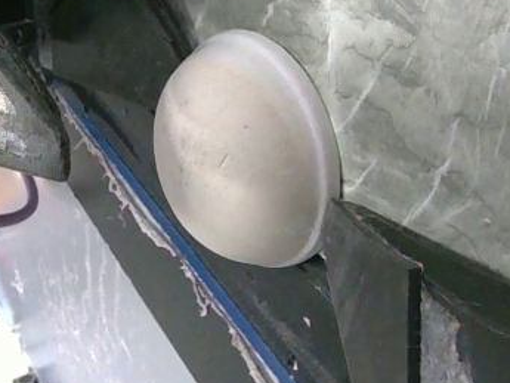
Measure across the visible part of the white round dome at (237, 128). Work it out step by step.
Real span: about 6.1 cm
Endpoints: (208, 41), (283, 265)
Apparent span = sqrt((283 - 208)^2 + (265 - 41)^2) = 236 px
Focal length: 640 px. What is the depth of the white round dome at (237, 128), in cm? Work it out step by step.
Depth = focal length * real span / apparent span = 640 * 6.1 / 236 = 16.5 cm
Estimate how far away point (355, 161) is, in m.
0.142
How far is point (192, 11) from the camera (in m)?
0.193
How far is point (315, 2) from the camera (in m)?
0.142
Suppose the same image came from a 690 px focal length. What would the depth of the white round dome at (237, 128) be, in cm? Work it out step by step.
Depth = focal length * real span / apparent span = 690 * 6.1 / 236 = 17.8 cm
